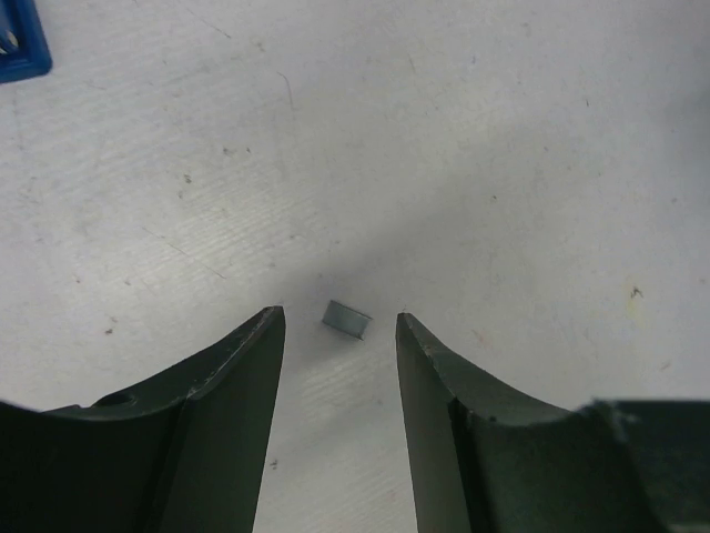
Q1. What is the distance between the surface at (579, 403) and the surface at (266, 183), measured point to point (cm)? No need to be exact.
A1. Around 22cm

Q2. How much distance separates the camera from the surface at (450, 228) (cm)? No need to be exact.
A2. Around 24cm

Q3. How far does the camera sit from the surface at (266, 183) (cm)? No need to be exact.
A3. Around 22cm

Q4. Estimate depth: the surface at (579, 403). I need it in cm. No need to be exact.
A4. Around 25cm

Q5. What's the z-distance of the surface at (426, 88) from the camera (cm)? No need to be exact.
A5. Around 23cm

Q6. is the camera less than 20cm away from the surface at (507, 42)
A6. No

